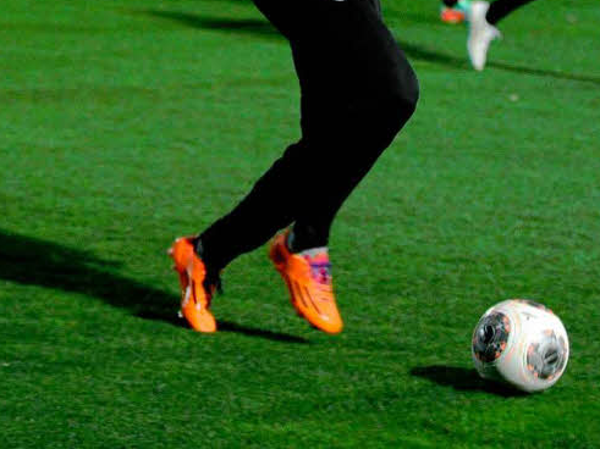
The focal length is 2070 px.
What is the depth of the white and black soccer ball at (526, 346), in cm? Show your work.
Edge pixels: (470, 346), (570, 346)
True span ~ 25.7 cm
Span in pixels = 570 - 470 = 100 px
Depth = focal length * true span / span in pixels = 2070 * 25.7 / 100 = 532.0 cm
